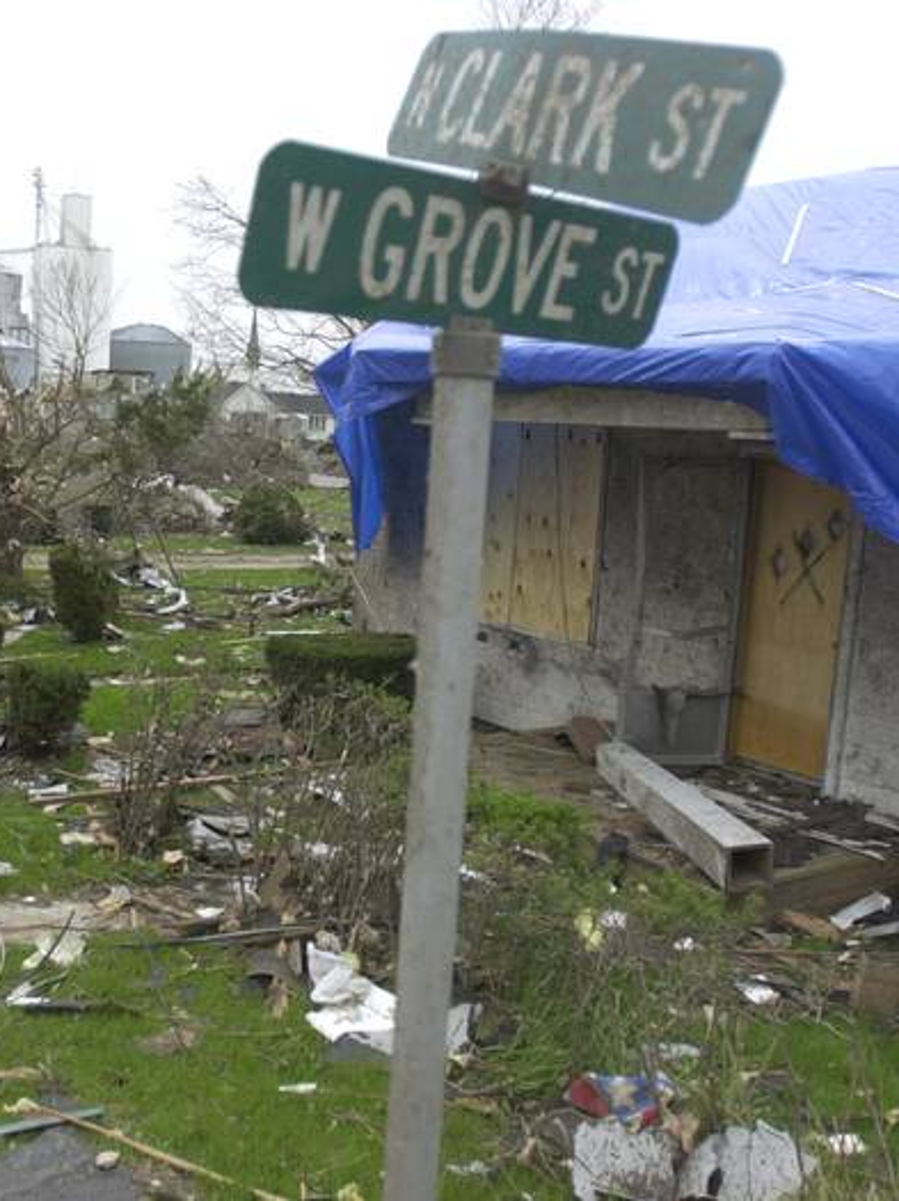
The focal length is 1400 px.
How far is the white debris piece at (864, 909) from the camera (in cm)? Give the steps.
Edges: (832, 925), (890, 896)
Actual size ≈ 33.8 cm
Size in the image = √((890 − 832)² + (925 − 896)²) = 65 px
Distance from the camera = focal length × actual size ÷ size in the image = 1400 × 33.8 ÷ 65 = 728.0 cm
